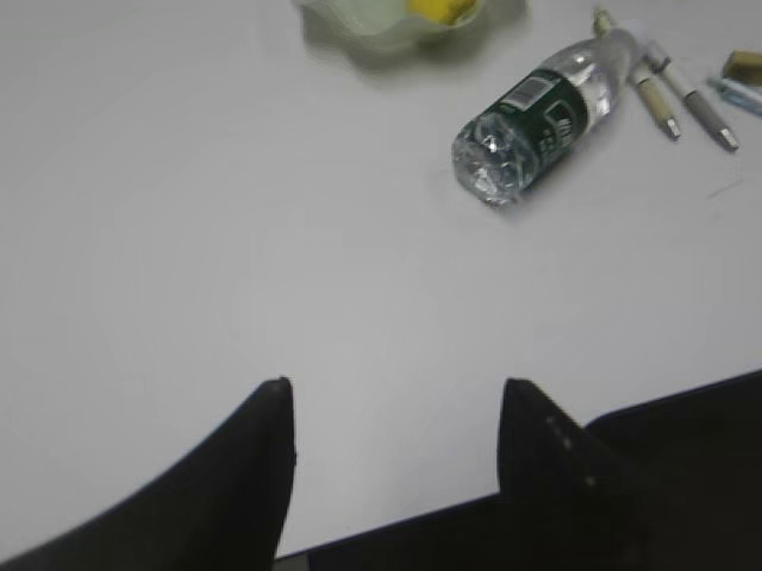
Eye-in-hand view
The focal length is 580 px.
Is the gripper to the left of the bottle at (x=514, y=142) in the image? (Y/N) Y
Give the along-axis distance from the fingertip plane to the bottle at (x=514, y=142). approximately 27.9 cm
